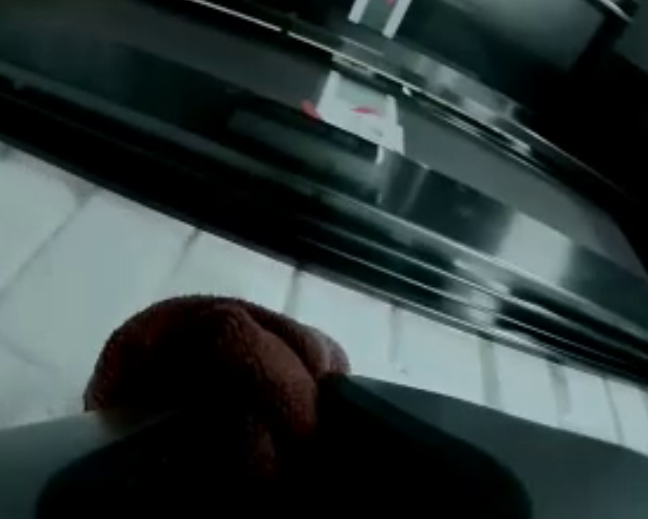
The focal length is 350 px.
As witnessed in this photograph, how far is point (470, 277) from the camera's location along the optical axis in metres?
0.212

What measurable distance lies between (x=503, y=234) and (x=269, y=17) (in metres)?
0.985

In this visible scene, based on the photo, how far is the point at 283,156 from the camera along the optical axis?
19.3 centimetres

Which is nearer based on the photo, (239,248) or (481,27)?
(239,248)

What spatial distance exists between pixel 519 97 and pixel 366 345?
2059 millimetres

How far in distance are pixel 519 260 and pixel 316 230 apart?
13.4cm

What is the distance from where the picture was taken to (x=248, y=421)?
3.89 inches

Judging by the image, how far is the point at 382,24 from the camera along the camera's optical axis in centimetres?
154.4

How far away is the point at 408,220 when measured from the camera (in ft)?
0.654

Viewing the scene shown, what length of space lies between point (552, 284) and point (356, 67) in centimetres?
92.9

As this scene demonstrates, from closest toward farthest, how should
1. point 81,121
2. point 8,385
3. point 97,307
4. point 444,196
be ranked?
point 8,385 → point 97,307 → point 81,121 → point 444,196

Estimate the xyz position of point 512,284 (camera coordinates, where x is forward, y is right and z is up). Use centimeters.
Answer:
(21.6, 11.9, -1.8)

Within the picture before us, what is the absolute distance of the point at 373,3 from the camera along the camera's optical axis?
146.9 centimetres

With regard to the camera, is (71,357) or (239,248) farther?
(239,248)

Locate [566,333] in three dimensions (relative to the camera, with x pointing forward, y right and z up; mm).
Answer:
(232, 171, -56)

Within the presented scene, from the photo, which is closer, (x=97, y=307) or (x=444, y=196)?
(x=97, y=307)

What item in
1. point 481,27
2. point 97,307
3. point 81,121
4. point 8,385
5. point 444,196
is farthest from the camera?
point 481,27

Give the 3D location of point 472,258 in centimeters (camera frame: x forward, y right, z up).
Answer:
(20.8, 8.8, -0.1)

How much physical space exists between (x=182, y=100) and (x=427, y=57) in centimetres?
181.4

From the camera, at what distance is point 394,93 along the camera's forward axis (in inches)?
38.90

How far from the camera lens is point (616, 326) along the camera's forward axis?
0.237m

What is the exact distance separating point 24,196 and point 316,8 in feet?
5.949

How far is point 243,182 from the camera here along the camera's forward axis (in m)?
0.185
